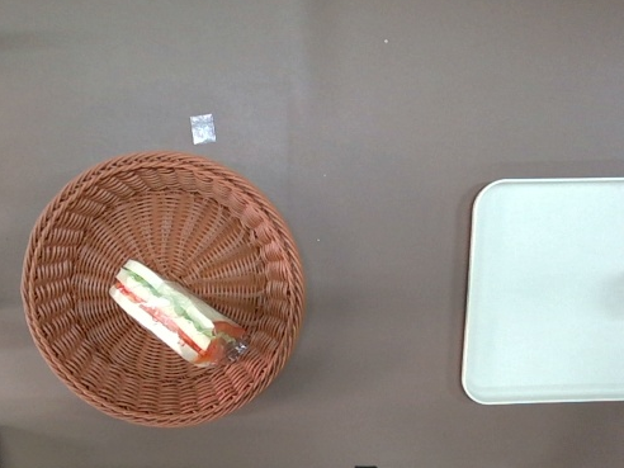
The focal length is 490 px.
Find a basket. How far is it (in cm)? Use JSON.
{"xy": [178, 212], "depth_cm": 53.8}
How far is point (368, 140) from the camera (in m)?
0.539
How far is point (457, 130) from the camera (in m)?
0.537
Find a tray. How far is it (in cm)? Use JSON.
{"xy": [556, 294], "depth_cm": 57.1}
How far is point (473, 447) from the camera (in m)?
0.607
